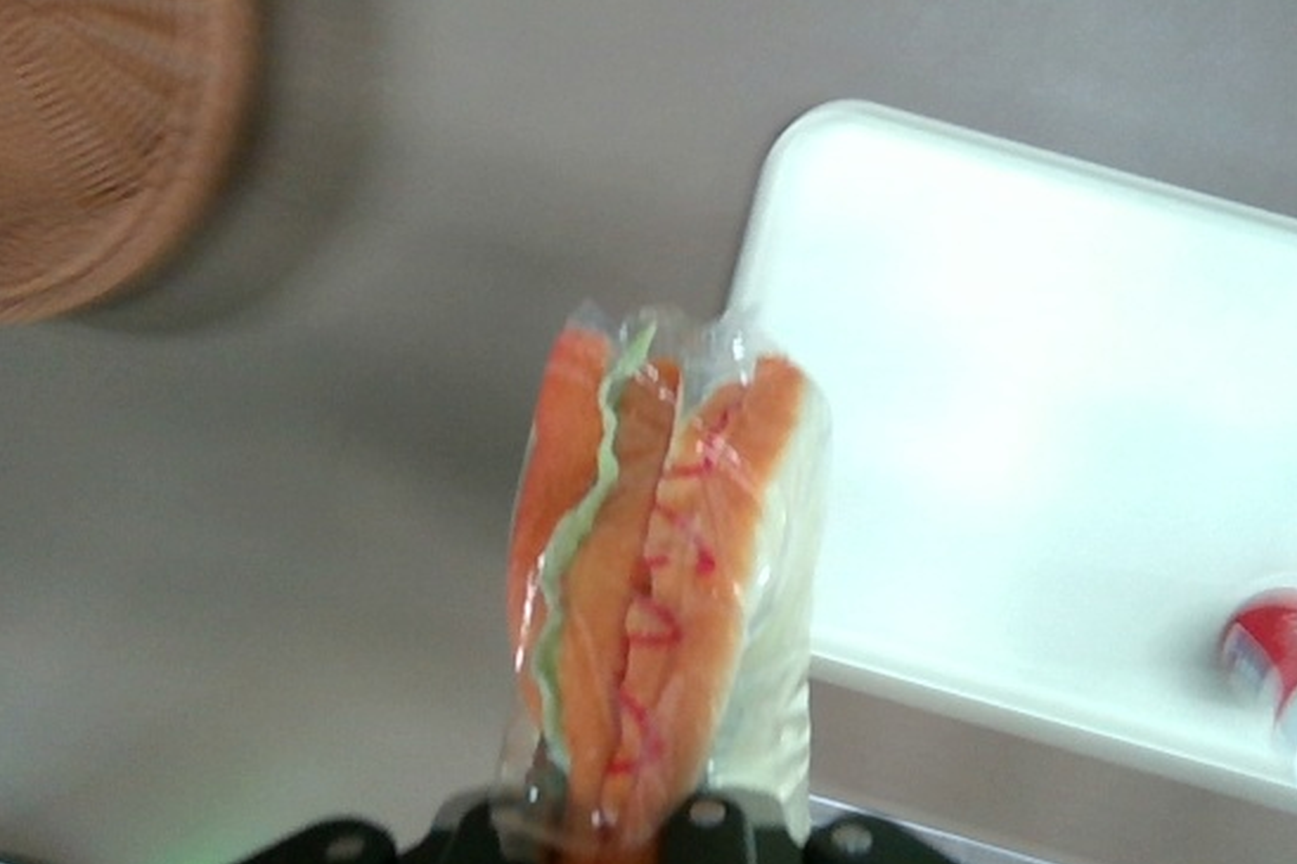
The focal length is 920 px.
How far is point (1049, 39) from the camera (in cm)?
38.5
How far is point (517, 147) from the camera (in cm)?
41.9
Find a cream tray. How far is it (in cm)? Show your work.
Position in the image: (1089, 415)
Opposite edges: (1032, 739), (1181, 193)
Span in the image = √((1181 − 1032)² + (739 − 193)²) = 566 px
Actual span ≈ 27.8 cm
Distance from the camera = focal length × actual span ÷ span in the image = 920 × 27.8 ÷ 566 = 45.2 cm
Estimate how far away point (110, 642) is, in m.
0.513
